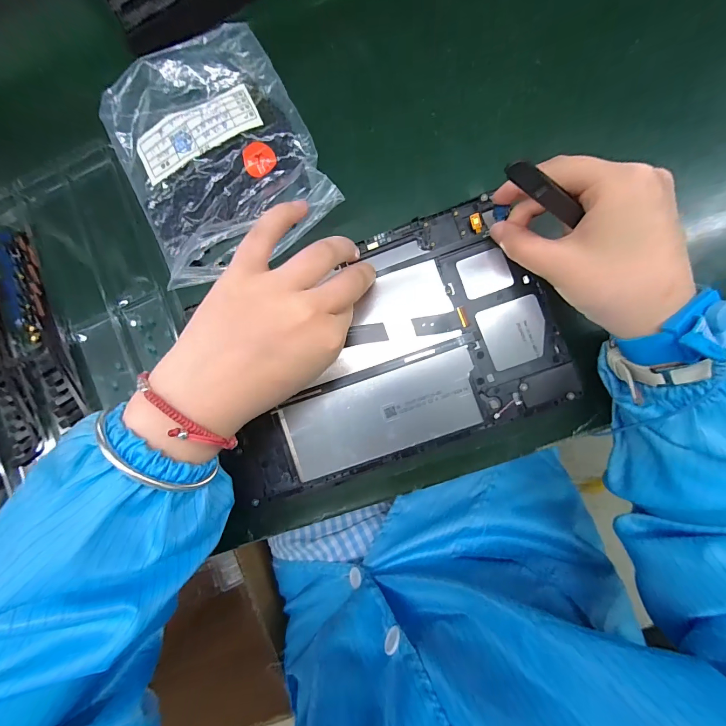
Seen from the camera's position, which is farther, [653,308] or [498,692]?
[498,692]

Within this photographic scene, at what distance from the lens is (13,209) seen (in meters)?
0.286

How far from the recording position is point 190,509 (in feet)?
0.568

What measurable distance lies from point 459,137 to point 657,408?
0.750ft

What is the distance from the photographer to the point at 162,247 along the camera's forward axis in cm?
27.5

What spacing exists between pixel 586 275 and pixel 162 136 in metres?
0.308

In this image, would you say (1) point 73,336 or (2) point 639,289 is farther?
(1) point 73,336

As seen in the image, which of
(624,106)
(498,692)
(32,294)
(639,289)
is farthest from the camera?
(32,294)

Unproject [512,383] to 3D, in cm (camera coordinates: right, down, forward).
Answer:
(9.7, 1.4, 22.7)

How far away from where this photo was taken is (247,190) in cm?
26.8

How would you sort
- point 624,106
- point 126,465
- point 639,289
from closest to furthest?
1. point 126,465
2. point 639,289
3. point 624,106

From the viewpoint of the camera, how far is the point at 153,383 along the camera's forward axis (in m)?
0.161

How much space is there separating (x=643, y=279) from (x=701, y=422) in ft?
0.282

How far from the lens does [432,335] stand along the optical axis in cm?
23.4

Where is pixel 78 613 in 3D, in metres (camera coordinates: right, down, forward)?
(-0.123, 0.108, 0.150)

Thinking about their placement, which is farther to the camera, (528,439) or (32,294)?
(32,294)

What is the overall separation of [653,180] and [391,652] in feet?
1.144

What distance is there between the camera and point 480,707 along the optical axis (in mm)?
212

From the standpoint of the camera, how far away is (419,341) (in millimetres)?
235

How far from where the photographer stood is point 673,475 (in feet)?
0.671

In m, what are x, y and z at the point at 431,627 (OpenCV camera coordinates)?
(0.054, 0.209, 0.274)

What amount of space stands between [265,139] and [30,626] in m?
0.305

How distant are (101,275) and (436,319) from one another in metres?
0.263
